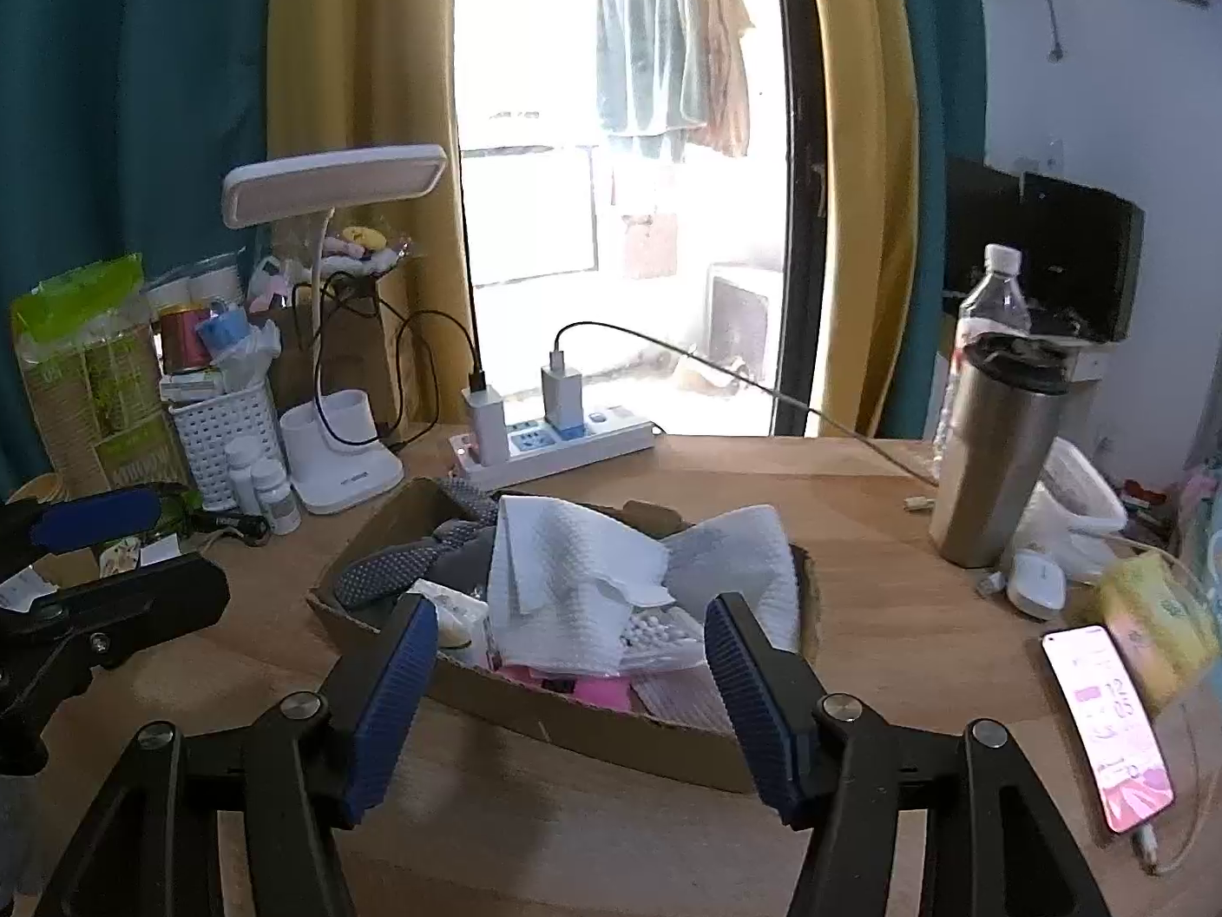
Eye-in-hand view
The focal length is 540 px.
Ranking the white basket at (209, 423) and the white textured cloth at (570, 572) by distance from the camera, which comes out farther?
That would be the white basket.
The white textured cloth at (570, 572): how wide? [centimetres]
Looks like 10 cm.
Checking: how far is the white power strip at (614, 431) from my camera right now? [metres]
The camera is 0.50 m from the white power strip at (614, 431).
